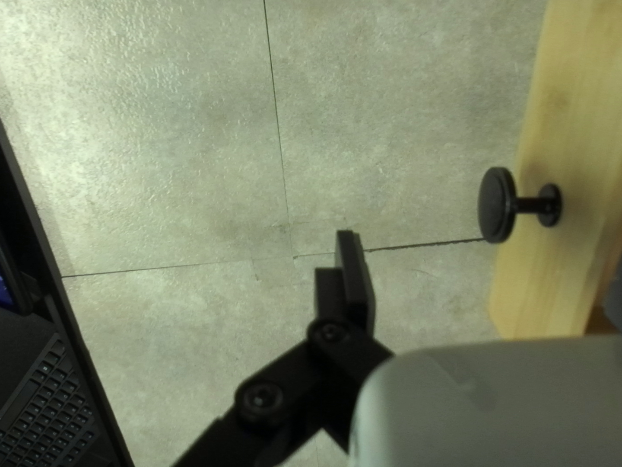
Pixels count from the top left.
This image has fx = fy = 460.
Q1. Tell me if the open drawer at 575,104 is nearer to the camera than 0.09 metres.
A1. no

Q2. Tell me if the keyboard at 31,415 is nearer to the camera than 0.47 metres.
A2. no

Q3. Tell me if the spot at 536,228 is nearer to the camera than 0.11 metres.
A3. no

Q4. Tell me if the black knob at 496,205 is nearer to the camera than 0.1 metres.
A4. no

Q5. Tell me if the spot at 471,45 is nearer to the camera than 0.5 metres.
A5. yes

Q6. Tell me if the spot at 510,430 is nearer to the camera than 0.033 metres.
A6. no

